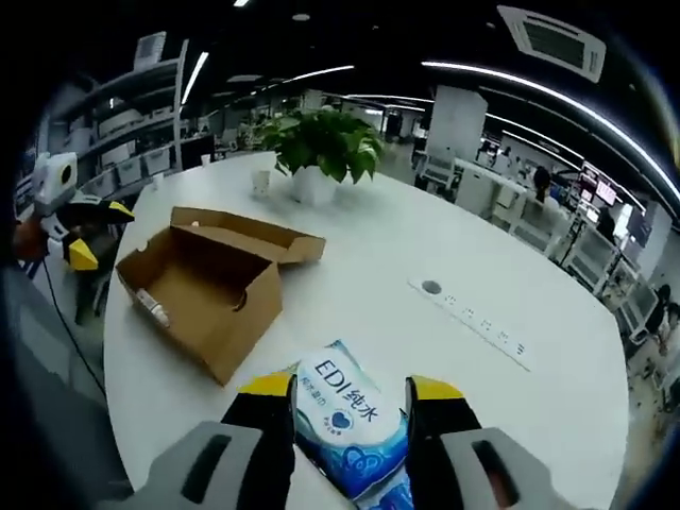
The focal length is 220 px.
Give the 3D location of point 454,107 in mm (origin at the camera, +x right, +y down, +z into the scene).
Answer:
(2407, -3885, 3793)

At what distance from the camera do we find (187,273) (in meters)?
0.359

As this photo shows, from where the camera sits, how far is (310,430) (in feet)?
0.500

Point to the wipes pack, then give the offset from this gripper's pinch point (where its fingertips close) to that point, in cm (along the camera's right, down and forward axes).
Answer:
(349, 417), offset (-1.3, 6.3, 3.1)

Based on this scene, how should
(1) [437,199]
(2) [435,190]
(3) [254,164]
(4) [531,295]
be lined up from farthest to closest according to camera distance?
(2) [435,190], (3) [254,164], (1) [437,199], (4) [531,295]

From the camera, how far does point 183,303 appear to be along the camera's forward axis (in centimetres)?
30.1

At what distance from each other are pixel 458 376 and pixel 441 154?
321.3cm

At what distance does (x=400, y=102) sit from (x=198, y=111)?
207.08 inches

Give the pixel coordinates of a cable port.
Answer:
(430,287)

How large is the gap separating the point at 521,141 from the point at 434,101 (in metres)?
2.556

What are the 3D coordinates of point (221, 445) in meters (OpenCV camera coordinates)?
(-0.040, 0.053, 0.045)

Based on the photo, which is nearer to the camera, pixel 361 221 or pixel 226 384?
pixel 226 384

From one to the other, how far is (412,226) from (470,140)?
533.3cm

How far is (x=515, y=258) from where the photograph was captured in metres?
0.571

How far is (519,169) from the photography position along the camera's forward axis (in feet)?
13.606

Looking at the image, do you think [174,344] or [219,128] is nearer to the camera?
[174,344]

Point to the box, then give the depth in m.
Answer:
[202, 292], 0.328 m

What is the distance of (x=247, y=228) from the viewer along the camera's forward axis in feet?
1.516

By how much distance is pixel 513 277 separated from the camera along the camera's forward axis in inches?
18.94

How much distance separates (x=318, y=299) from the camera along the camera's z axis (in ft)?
1.181
